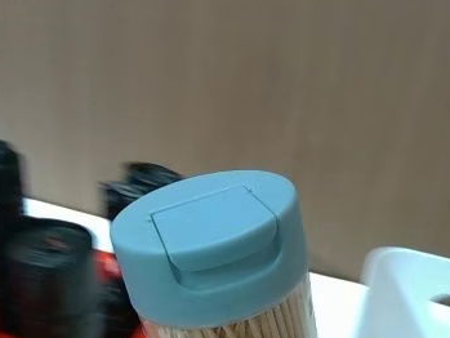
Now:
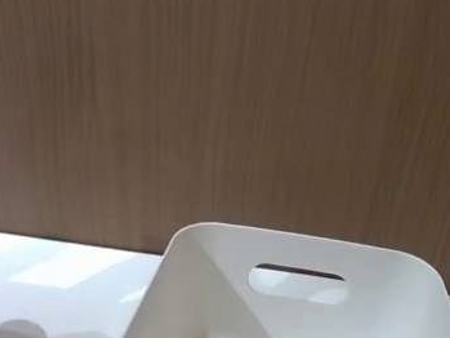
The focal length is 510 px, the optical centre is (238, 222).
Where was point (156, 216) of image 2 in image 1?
[320, 233]
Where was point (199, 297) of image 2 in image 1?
[377, 319]
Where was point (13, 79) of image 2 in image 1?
[209, 92]
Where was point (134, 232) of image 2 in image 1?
hidden
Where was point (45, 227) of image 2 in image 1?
hidden
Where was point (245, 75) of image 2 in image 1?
[440, 106]
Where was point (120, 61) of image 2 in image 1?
[316, 83]
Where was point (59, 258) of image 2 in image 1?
hidden
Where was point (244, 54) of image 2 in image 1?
[443, 86]
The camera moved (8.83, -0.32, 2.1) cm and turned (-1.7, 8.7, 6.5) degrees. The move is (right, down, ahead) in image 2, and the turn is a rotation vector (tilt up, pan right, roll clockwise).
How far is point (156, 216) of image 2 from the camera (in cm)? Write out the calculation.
Same point in image 1: (320, 233)
Lens distortion: small
Without the rotation = (320, 233) rotated by (1.7, -8.7, -6.5) degrees = (242, 213)
Parallax in x = 242 − 156 = 86 px
Pixels from centre = 242 − 238 = 4 px
Depth = (focal length × move right − pixels from centre × move ahead) / parallax = (510 × 8.83 − 4 × 2.1) / 86 = (4503.3 − 8.4) / 86 = 4494.9 / 86 = 52.3 cm
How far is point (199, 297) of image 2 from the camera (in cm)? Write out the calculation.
Same point in image 1: (377, 319)
Lens distortion: small
Without the rotation = (377, 319) rotated by (1.7, -8.7, -6.5) degrees = (305, 289)
Parallax in x = 305 − 199 = 106 px
Pixels from centre = 305 − 238 = 67 px
Depth = (focal length × move right − pixels from centre × move ahead) / parallax = (510 × 8.83 − 67 × 2.1) / 106 = (4503.3 − 140.7) / 106 = 4362.6 / 106 = 41.2 cm
